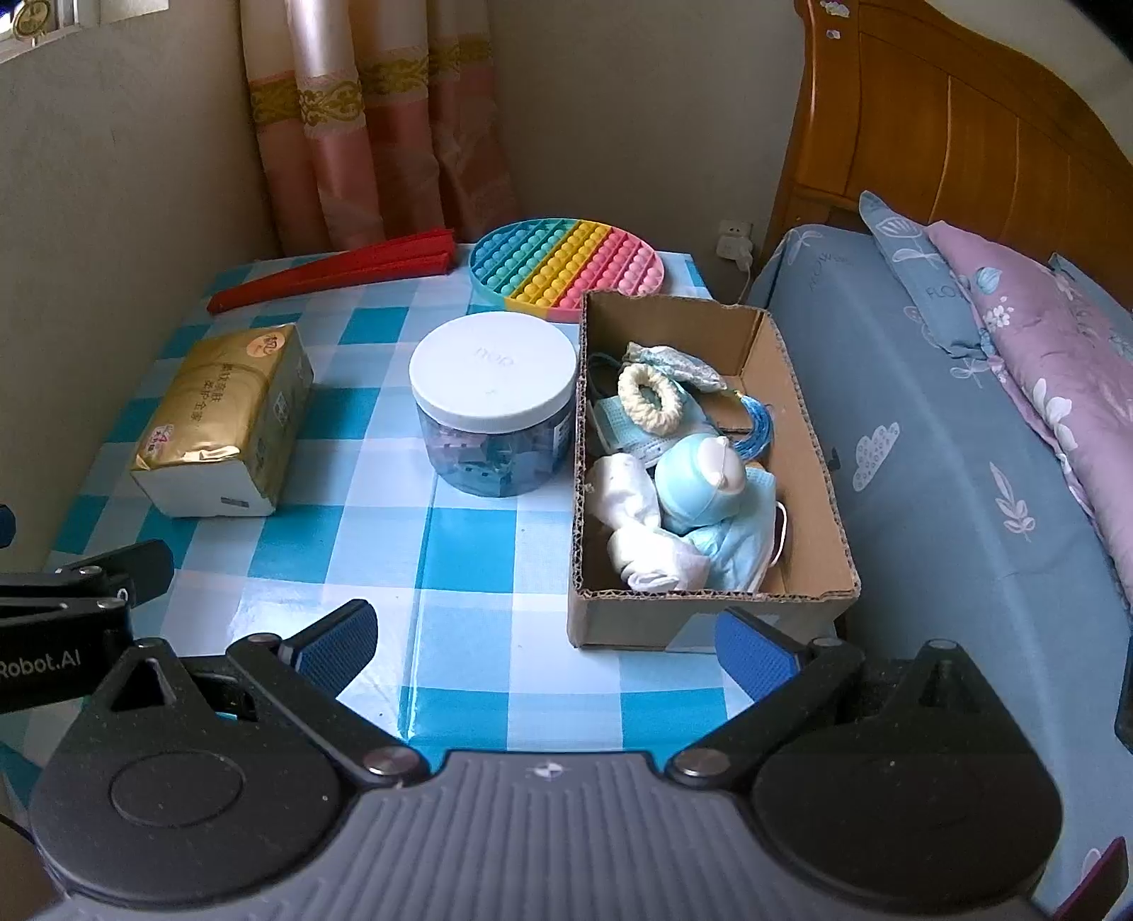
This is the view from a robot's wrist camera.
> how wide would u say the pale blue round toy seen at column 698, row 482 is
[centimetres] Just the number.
4.6
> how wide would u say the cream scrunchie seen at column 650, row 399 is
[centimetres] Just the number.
4.5
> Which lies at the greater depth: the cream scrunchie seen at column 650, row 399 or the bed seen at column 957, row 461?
bed
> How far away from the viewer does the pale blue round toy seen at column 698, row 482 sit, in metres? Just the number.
0.242
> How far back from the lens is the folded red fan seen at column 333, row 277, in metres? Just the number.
0.461
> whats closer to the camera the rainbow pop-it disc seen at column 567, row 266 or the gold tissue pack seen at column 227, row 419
gold tissue pack
